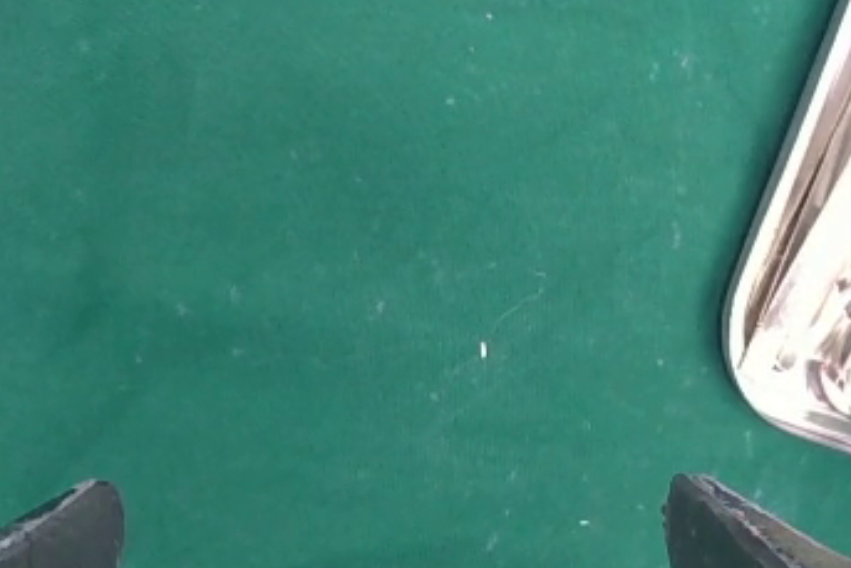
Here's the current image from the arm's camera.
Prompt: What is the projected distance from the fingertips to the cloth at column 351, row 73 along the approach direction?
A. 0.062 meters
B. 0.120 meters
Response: B. 0.120 meters

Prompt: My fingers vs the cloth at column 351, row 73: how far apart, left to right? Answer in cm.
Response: 1.4 centimeters to the left

